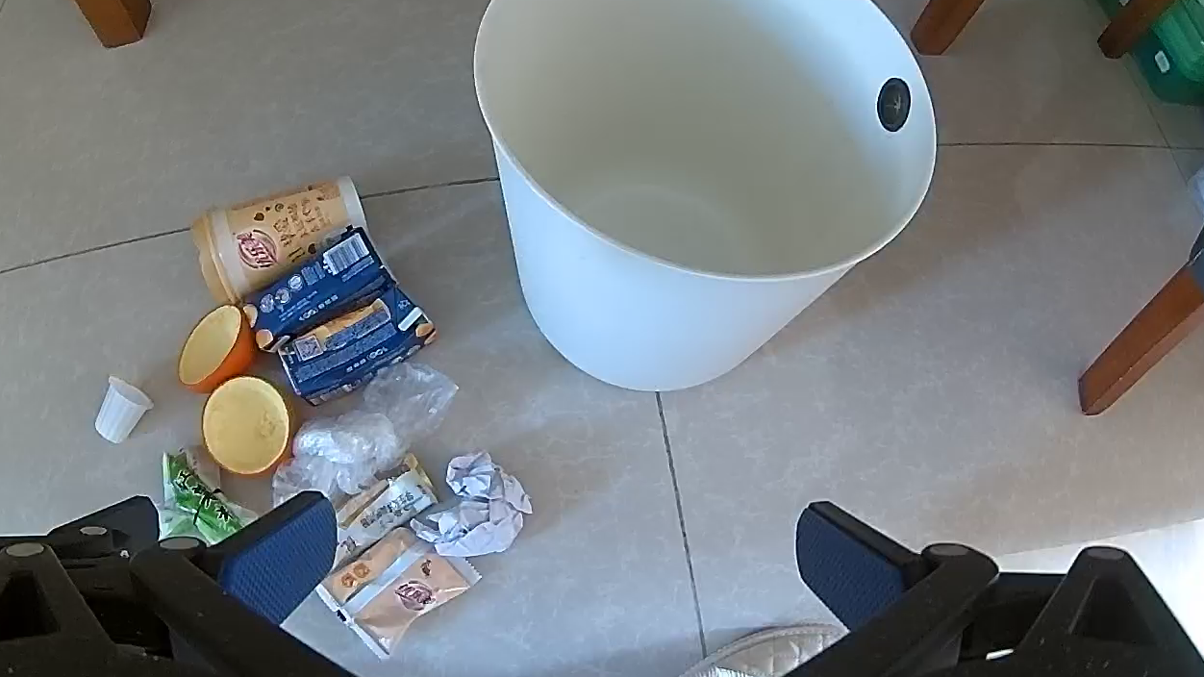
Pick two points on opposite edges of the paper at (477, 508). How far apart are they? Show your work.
True size: about 7.2 cm
Edge pixels: (448, 556), (502, 469)
Size in the image = sqrt((502 - 448)^2 + (556 - 469)^2) = 102 px
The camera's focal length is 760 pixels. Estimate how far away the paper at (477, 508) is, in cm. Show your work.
Distance = focal length * true size / size in the image = 760 * 7.2 / 102 = 53.6 cm
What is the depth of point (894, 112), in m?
0.366
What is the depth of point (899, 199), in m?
0.343
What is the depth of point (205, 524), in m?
0.529
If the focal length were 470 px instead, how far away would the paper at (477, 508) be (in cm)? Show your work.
Distance = focal length * true size / size in the image = 470 * 7.2 / 102 = 33.2 cm
